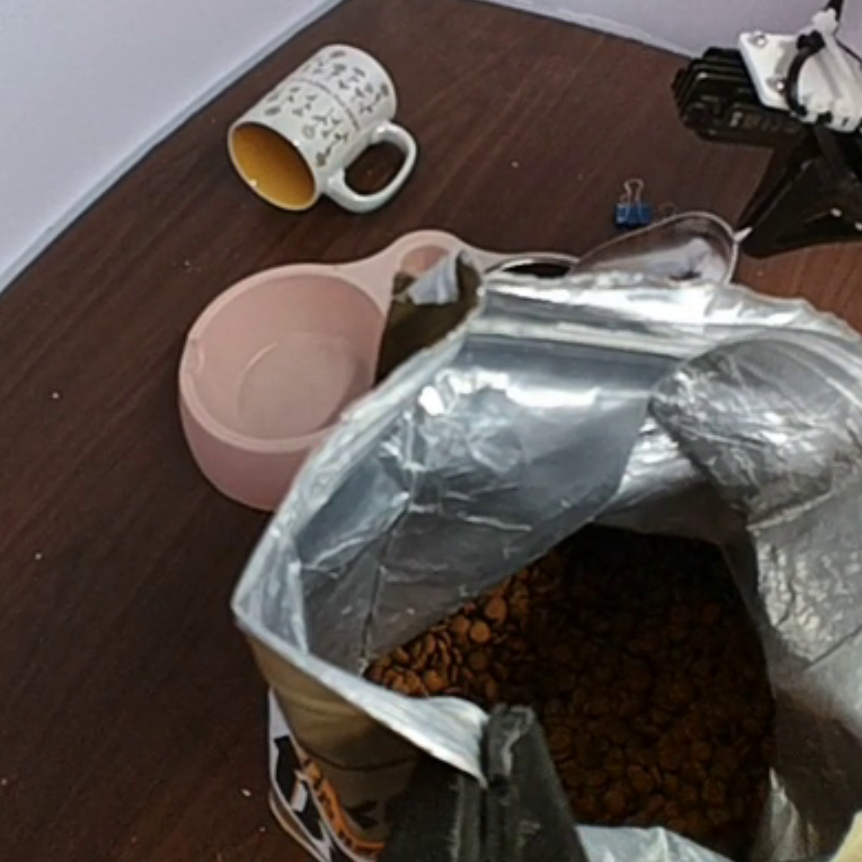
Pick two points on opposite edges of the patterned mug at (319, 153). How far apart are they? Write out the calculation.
Physical span ≈ 13.5 cm
Opposite edges: (265, 199), (394, 91)
Apparent span = √((394 − 265)² + (199 − 91)²) = 168 px
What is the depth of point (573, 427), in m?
0.173
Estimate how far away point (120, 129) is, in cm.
62.2
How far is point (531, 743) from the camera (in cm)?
8.0
